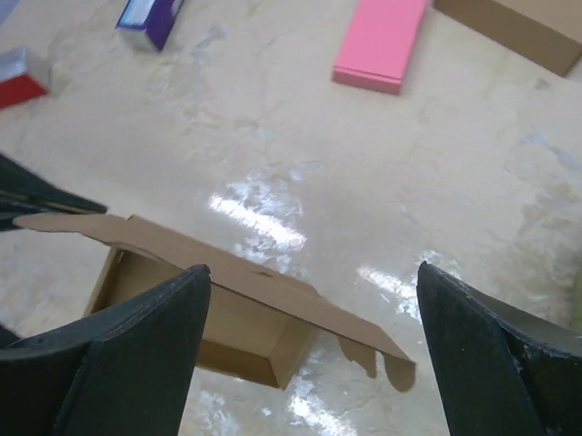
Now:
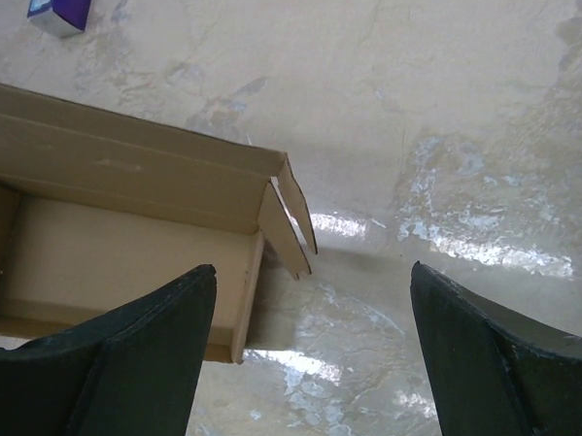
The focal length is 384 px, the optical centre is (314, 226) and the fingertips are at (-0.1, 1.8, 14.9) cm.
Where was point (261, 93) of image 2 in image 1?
[316, 173]
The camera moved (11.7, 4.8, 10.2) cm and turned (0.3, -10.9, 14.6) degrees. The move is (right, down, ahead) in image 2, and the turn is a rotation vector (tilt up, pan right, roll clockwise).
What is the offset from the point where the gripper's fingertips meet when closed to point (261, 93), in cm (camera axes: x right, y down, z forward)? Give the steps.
In image 1: (316, 173)
Lens distortion: small
Corrected for the turn = (316, 173) rotated by (-0.3, 10.9, -14.6) degrees = (376, 166)
Shift in x = 376 - 261 = 115 px
Pixels from centre = 376 - 314 = 62 px
Depth = (focal length * move right - pixels from centre * move ahead) / shift = (384 * 11.7 - 62 * 10.2) / 115 = (4492.8 - 632.4) / 115 = 3860.4 / 115 = 33.6 cm
Right of the camera = (x - centre x) * depth / focal length = (261 - 314) * 33.6 / 384 = -4.6 cm
Down from the camera = (y - centre y) * depth / focal length = (93 - 226) * 33.6 / 384 = -11.6 cm
From the fingertips = (right, down, depth) - fingertips = (-4.6, -11.6, 33.6) - (-0.1, 1.8, 14.9) = (-4.5, -13.4, 18.7) cm
If I closed now, would that point be between the fingertips? no
